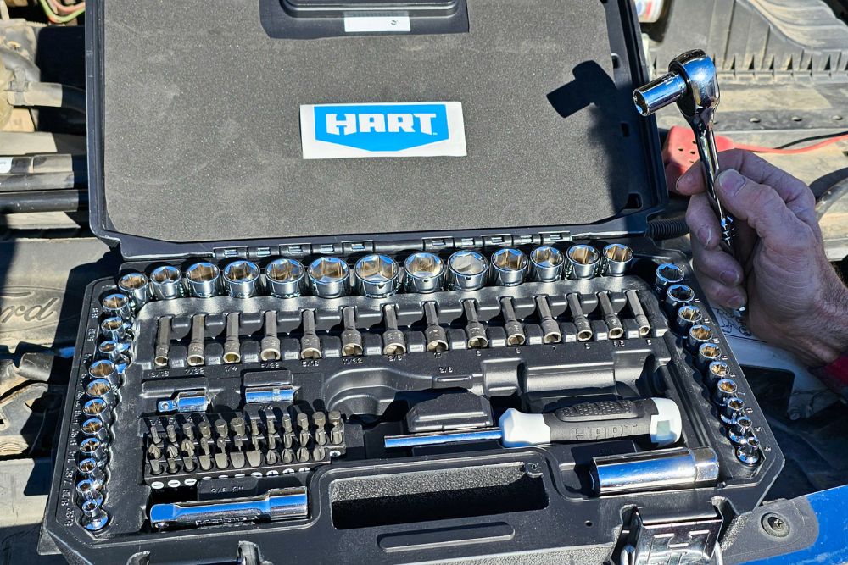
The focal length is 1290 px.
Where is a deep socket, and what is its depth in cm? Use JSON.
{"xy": [197, 341], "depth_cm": 82.3}
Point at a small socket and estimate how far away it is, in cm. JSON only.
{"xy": [232, 339], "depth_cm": 82.7}
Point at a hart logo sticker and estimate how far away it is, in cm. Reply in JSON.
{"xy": [383, 130], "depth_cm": 90.4}
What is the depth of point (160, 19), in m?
0.90
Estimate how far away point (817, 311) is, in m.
0.92
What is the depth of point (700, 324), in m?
0.84
